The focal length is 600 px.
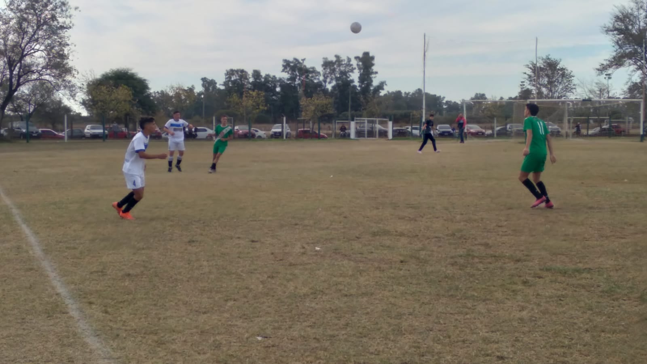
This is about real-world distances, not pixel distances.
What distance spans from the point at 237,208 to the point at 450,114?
235 ft

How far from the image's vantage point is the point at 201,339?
4.36 meters

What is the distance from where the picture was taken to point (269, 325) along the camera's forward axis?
465 centimetres

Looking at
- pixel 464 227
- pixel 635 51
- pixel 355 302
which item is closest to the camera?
pixel 355 302

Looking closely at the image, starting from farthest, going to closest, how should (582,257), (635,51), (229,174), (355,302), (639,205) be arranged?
(635,51) > (229,174) > (639,205) > (582,257) > (355,302)

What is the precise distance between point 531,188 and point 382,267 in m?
4.61

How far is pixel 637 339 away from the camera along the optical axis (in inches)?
169

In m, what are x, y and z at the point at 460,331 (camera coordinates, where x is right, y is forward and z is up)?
(1.03, 4.51, -1.11)

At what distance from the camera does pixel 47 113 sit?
189 ft

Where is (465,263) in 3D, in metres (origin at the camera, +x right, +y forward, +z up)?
(1.51, 6.40, -0.87)

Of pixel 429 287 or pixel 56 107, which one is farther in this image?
pixel 56 107

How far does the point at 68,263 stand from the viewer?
648 centimetres

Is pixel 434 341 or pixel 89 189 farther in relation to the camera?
pixel 89 189

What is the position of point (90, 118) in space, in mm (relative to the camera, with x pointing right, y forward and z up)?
(-21359, 55312, 5798)

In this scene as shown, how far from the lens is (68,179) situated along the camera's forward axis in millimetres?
15414

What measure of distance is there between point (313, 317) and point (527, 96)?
6050cm

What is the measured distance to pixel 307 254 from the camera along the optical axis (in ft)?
22.5

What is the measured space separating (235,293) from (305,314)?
2.85 ft

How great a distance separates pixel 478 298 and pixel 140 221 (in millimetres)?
5553

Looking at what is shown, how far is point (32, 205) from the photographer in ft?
34.8

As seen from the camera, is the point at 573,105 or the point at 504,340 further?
the point at 573,105

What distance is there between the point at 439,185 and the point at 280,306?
848 cm

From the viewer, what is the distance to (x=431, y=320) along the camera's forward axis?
4.75m
